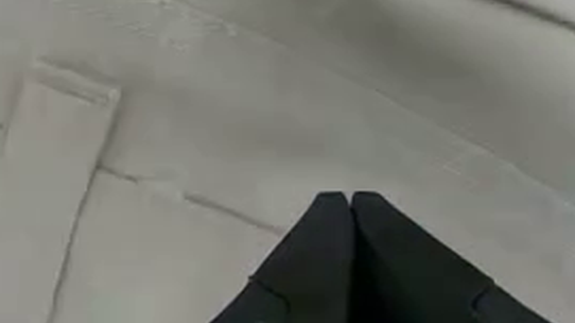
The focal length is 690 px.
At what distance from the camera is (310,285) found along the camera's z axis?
0.073 m

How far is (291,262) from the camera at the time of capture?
0.261 feet

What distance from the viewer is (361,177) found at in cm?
16.6

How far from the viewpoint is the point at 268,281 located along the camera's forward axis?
75 millimetres

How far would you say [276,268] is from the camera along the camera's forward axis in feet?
0.255

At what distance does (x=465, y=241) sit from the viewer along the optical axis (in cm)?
17.5

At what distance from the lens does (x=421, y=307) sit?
0.227 feet
